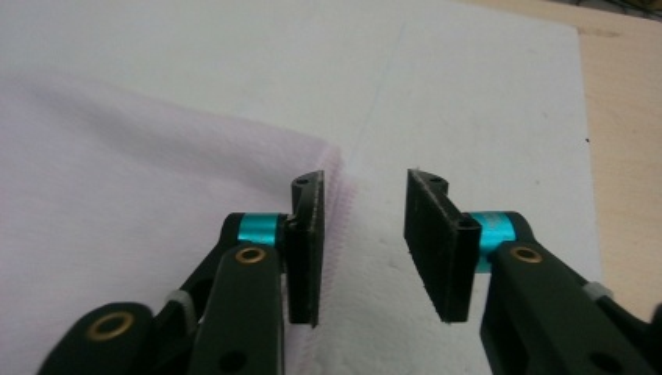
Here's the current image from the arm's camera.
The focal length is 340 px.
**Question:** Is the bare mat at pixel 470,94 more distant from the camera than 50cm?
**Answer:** No.

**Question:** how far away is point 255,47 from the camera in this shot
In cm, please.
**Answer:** About 23.8cm.

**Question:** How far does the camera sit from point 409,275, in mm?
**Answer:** About 145mm.

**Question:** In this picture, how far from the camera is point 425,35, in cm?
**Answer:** About 24.9cm.

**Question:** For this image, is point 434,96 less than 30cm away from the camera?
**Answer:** Yes.

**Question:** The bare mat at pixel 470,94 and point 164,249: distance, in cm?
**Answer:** About 19.4cm.

